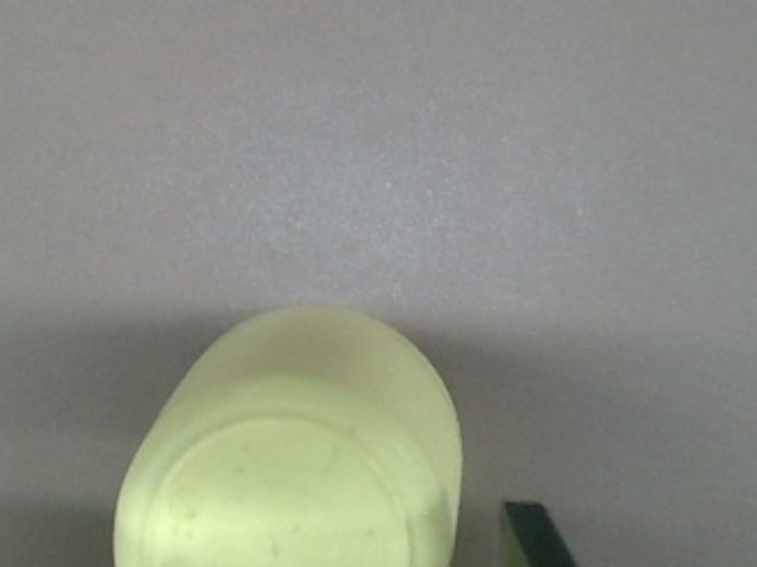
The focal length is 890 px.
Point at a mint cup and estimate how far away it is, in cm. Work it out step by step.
Position in the image: (287, 508)
Opposite edges: (129, 474), (450, 546)
Size in the image = sqrt((450 - 129)^2 + (546 - 474)^2) = 329 px
Actual size: about 5.6 cm
Distance = focal length * actual size / size in the image = 890 * 5.6 / 329 = 15.1 cm
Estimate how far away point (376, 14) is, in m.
0.233
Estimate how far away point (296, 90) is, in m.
0.233
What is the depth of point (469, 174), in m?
0.228
